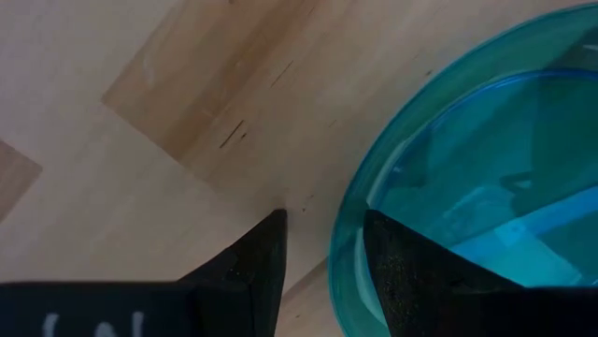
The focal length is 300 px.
Q1. Tell me: pixel (x=183, y=311) or pixel (x=339, y=262), which is nearer the camera?
A1. Pixel (x=183, y=311) sits closer.

Q2. Tell me: pixel (x=525, y=268) or pixel (x=574, y=36), which is nearer the camera?
A2. Pixel (x=574, y=36) sits closer.

Q3. Tell me: pixel (x=415, y=159) or pixel (x=263, y=245), which is nearer the camera?
A3. Pixel (x=263, y=245) sits closer.

Q4. How far is pixel (x=486, y=31) from pixel (x=415, y=159)? Roughly is fine.
A4. Close to 5 centimetres.

